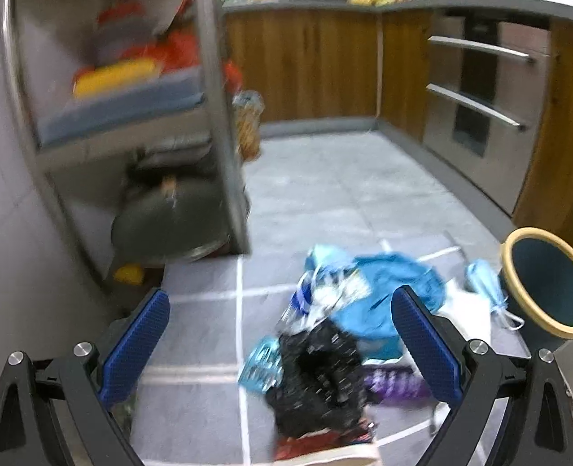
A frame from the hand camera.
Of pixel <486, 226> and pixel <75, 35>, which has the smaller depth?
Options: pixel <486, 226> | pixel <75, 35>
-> pixel <75, 35>
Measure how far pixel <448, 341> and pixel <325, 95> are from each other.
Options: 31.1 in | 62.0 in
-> 62.0 in
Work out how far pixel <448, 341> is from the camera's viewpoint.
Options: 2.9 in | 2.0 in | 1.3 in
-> 2.9 in
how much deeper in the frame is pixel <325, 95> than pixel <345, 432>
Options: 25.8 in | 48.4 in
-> 48.4 in
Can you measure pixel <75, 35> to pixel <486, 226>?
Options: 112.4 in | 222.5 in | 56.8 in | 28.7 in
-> 56.8 in
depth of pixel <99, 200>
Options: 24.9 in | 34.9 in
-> 24.9 in
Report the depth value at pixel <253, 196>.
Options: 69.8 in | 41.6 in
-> 41.6 in
